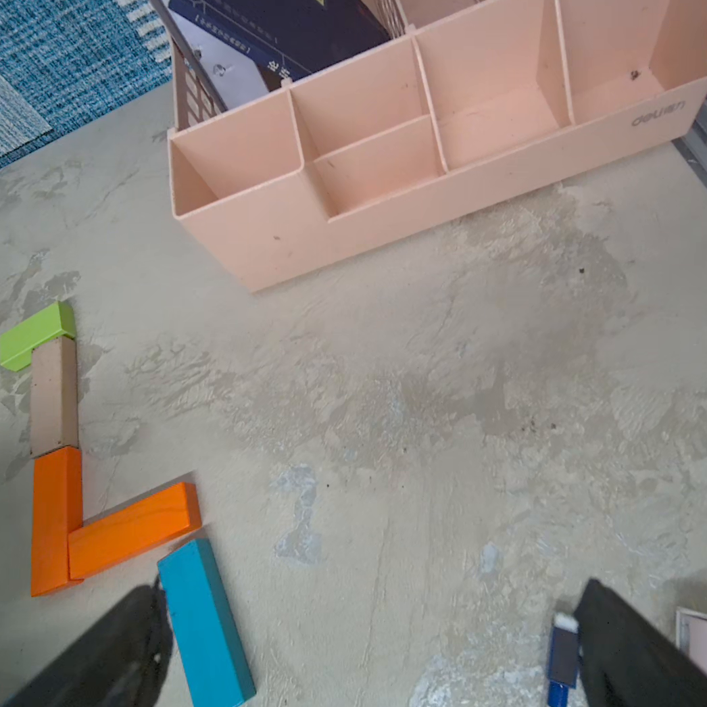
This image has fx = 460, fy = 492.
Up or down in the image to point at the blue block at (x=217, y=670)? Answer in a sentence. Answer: As shown by the wrist cam, the gripper reaches the blue block at (x=217, y=670) in aim by moving down.
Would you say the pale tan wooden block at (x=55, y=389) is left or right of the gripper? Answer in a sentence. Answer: Measured against the claw, the pale tan wooden block at (x=55, y=389) lies left.
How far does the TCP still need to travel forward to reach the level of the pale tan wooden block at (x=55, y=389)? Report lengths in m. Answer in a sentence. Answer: The pale tan wooden block at (x=55, y=389) lies ahead of the gripper tips, along the gripper axis, by 0.245 m.
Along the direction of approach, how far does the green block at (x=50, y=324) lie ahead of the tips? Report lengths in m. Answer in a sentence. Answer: Only counting the approach direction, the green block at (x=50, y=324) is forward of the fingertip plane by 0.289 m.
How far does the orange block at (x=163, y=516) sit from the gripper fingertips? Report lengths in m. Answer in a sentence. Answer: Right now, the orange block at (x=163, y=516) is 0.246 m from the gripper tips.
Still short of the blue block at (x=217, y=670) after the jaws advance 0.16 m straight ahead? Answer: No.
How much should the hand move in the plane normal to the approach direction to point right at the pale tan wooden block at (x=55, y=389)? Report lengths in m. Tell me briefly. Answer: It's 0.249 m to the left and 0.086 m down.
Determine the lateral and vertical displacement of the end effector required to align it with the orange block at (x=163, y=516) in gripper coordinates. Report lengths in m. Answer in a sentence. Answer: The gripper should go 0.137 m to the left and 0.126 m down.
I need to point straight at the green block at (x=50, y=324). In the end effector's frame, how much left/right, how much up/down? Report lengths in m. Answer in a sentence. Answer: The gripper should go 0.270 m to the left and 0.053 m down.
